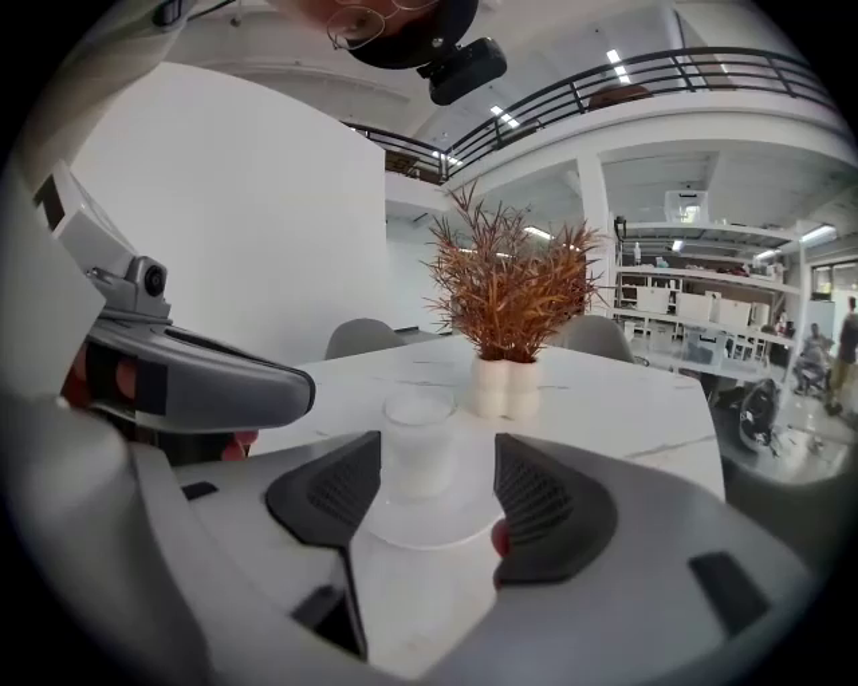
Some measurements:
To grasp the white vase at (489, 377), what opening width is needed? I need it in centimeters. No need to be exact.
about 4 cm
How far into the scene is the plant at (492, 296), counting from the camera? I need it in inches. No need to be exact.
about 8 in
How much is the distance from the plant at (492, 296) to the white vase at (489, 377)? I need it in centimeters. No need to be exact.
about 10 cm
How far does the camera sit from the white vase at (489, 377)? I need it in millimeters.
about 232 mm
